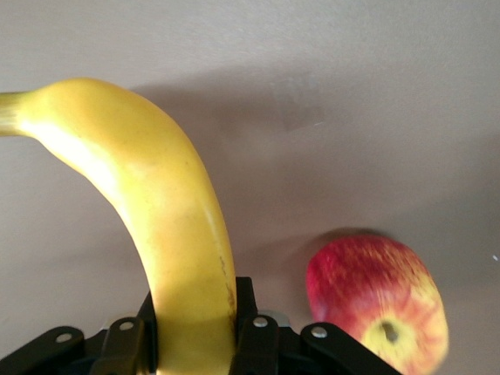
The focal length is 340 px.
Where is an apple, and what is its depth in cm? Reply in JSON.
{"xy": [372, 288], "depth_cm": 15.8}
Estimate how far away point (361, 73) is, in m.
0.18
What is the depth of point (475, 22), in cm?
17.1
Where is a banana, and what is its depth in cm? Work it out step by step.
Pixel: (102, 128)
Endpoints: (46, 86), (234, 338)
Apparent size = √((234 − 46)² + (338 − 86)²) = 314 px
Actual size ≈ 11.0 cm
Depth = focal length × actual size / apparent size = 340 × 11.0 / 314 = 11.9 cm
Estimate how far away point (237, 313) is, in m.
0.13
